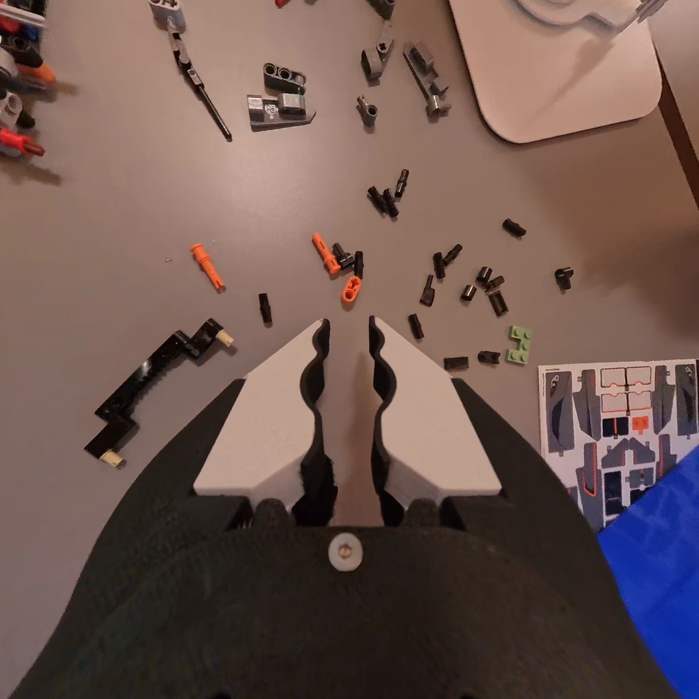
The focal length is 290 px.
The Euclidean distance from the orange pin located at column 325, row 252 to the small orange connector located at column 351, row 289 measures 26 millimeters.
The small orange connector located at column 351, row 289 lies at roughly 170 millimeters from the camera.
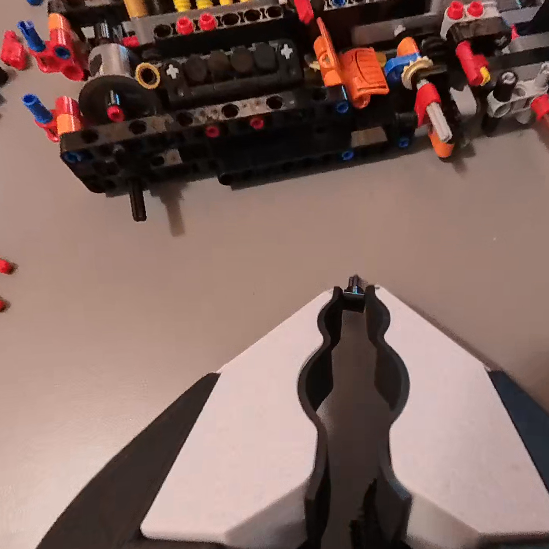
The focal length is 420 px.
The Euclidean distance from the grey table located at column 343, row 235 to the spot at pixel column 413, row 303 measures 39 millimeters.
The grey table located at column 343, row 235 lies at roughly 171 millimeters from the camera.
